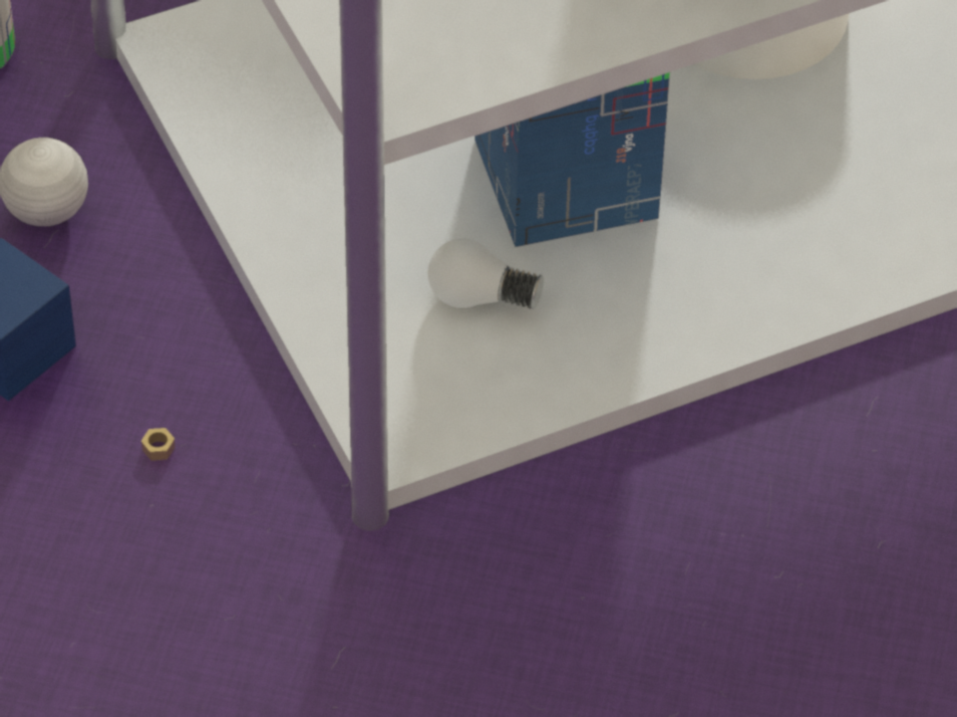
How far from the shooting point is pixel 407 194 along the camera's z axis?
5.540 feet

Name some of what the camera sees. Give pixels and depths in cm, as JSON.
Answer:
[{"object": "bulb", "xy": [479, 277], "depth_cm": 162.3}, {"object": "ball", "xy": [43, 181], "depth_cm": 166.0}]

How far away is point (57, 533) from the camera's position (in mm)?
1575

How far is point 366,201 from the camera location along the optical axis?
4.636ft

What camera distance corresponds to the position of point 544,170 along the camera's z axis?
5.354 feet

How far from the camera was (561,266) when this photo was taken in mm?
1661

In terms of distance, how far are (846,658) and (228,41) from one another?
0.45 meters

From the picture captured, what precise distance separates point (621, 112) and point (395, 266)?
13.1 centimetres

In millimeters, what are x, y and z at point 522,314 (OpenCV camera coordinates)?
(20, -20, 1642)

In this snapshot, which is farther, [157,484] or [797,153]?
[797,153]

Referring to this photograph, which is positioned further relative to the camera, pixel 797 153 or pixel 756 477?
pixel 797 153

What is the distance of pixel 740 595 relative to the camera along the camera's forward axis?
1.56 m

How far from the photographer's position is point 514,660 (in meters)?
1.53

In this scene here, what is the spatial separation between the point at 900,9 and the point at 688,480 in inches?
12.14

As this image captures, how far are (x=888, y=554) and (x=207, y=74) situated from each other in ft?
1.37

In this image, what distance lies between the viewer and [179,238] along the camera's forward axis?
5.535 feet

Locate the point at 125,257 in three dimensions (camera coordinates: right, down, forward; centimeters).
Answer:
(-16.6, -4.7, 167.9)
